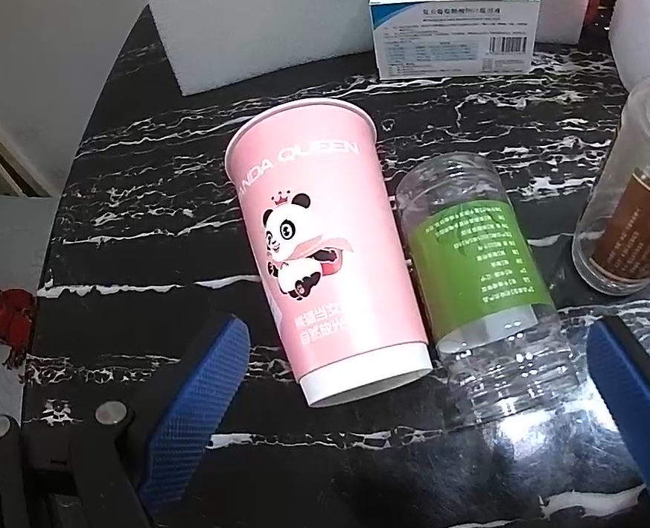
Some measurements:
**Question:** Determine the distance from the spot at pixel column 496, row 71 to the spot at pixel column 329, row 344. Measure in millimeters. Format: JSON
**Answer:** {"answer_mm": 252}

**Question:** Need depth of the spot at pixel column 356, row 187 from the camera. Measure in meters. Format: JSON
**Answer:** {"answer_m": 0.211}

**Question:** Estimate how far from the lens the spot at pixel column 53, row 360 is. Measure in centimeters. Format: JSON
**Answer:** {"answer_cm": 28.9}

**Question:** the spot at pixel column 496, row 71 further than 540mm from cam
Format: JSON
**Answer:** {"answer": false}

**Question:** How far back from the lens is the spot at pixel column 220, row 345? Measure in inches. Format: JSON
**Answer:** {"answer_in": 4.3}

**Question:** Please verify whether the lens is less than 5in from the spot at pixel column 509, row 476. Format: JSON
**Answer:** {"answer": false}

